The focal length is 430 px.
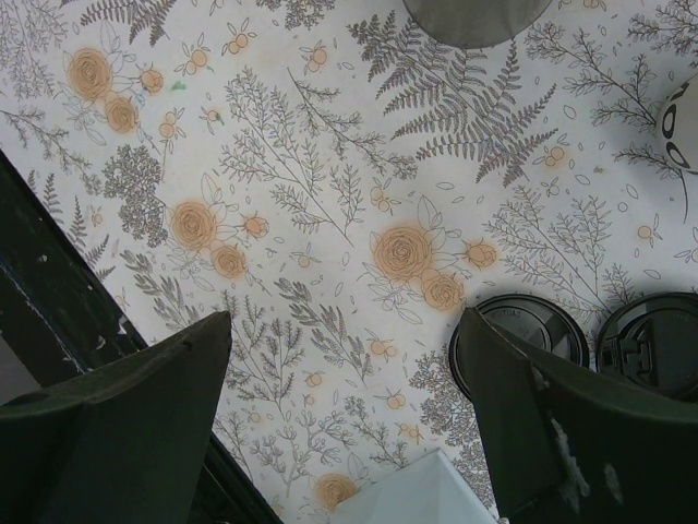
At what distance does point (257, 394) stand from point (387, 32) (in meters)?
0.301

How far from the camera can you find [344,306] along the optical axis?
337 mm

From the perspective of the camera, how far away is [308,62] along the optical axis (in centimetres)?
30.7

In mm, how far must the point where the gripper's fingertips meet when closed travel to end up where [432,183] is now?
185

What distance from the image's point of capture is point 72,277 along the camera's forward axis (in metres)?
0.388

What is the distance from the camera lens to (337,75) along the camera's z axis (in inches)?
11.99

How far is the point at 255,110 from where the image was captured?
0.321 m

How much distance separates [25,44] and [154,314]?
246 millimetres

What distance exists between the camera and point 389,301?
12.95 inches

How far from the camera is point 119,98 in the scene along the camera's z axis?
34.2 centimetres

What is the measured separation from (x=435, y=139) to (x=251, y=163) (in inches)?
5.49

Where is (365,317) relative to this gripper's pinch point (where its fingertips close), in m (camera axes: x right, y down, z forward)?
(0.014, 0.020, 0.186)

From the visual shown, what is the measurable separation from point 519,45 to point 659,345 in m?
0.223

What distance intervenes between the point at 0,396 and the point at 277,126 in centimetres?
39.8

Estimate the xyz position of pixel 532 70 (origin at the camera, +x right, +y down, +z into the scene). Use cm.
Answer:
(12.0, -12.9, 27.9)

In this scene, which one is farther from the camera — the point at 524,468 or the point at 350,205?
the point at 350,205

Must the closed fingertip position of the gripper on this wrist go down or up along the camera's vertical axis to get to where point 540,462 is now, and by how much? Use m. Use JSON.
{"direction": "down", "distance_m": 0.022}

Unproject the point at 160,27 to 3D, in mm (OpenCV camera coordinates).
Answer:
(-144, -182, 324)

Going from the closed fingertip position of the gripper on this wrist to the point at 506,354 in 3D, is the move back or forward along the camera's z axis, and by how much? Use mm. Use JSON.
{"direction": "back", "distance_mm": 42}

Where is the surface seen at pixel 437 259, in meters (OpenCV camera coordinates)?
(0.065, -0.006, 0.315)

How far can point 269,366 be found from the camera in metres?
0.361

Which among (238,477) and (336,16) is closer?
(336,16)

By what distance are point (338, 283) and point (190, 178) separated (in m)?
0.146

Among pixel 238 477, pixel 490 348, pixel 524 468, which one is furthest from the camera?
pixel 238 477

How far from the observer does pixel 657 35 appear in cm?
26.1

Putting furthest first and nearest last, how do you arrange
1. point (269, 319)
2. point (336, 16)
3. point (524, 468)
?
point (269, 319) → point (336, 16) → point (524, 468)
